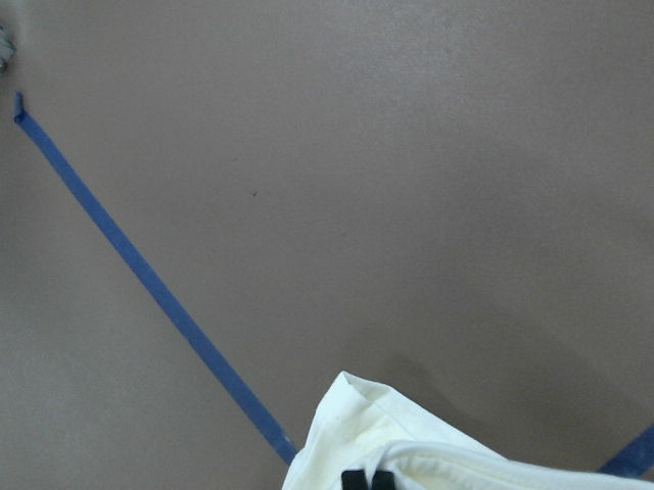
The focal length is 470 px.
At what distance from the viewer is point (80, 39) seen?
279 millimetres

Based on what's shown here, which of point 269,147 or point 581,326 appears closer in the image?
point 581,326

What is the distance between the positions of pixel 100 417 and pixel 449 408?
18.9cm

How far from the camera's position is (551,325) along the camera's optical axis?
0.184 metres

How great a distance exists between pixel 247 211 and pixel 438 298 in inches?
3.98

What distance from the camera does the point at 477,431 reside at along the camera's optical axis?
191 mm

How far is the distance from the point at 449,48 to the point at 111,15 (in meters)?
0.195

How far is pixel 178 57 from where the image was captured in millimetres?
254

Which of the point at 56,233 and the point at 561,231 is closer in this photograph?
the point at 561,231

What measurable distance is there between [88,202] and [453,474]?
23.4 centimetres

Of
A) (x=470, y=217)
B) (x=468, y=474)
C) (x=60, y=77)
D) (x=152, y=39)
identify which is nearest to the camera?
(x=468, y=474)

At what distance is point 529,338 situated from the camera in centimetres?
18.7

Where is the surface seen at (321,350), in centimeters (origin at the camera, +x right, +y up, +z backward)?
(-0.3, -4.9, -21.7)

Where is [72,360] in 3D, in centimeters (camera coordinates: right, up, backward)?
(-14.6, -6.7, -26.9)

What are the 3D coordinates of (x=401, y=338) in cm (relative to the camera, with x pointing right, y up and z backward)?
(3.1, -4.1, -20.4)

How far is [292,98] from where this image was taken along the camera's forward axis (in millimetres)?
229

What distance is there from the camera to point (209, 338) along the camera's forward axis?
23.8cm

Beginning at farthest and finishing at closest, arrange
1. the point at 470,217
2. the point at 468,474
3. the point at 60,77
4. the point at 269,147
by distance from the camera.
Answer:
the point at 60,77
the point at 269,147
the point at 470,217
the point at 468,474

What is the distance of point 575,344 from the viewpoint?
0.181m

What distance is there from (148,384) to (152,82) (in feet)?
0.536

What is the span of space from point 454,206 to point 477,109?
0.042 m

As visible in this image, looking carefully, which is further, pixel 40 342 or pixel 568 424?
pixel 40 342

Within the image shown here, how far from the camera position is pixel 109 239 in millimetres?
264
